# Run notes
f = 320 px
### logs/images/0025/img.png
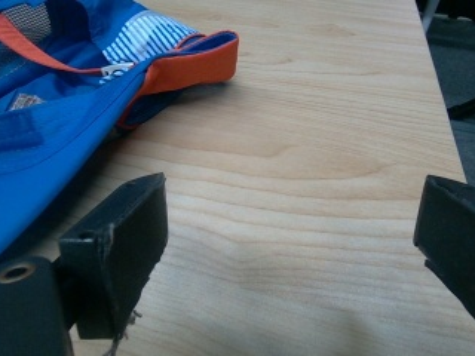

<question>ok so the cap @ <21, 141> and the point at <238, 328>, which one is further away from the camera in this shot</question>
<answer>The cap @ <21, 141>.</answer>
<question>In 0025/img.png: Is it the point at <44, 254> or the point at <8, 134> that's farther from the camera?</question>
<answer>The point at <8, 134>.</answer>
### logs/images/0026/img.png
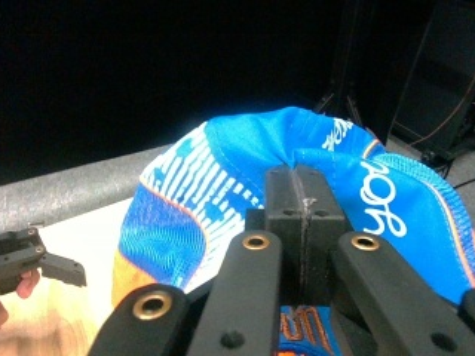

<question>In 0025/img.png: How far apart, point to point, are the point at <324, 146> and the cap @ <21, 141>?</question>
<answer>Roughly 15.4 cm.</answer>
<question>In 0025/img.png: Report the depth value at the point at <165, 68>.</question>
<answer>Roughly 17.6 cm.</answer>
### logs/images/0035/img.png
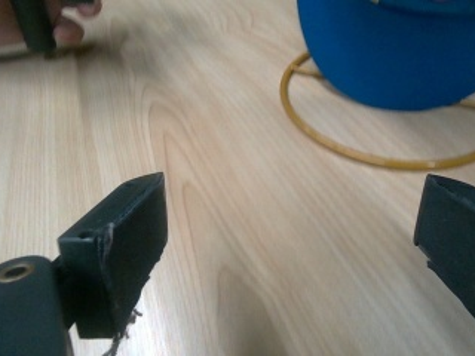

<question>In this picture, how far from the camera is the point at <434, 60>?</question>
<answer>Roughly 18.2 cm.</answer>
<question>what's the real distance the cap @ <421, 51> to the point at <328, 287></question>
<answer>Roughly 14.4 cm.</answer>
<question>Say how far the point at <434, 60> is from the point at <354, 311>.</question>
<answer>Roughly 15.2 cm.</answer>
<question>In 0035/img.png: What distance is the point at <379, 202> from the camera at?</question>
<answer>Roughly 16.6 cm.</answer>
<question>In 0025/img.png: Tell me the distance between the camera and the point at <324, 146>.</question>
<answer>Roughly 17.4 cm.</answer>
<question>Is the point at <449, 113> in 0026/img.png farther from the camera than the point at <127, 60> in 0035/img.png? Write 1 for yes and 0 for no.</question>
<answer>1</answer>
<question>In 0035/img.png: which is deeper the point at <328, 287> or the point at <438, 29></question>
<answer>The point at <438, 29>.</answer>
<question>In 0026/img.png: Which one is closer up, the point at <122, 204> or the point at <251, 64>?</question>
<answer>The point at <122, 204>.</answer>
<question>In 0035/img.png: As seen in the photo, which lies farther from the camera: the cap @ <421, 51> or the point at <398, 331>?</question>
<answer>The cap @ <421, 51>.</answer>
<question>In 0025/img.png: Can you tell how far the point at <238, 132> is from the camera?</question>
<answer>Roughly 18.3 cm.</answer>
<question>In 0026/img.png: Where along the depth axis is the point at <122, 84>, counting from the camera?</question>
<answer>Roughly 112.5 cm.</answer>
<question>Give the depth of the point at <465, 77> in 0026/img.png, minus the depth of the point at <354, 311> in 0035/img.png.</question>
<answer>103.2 cm.</answer>
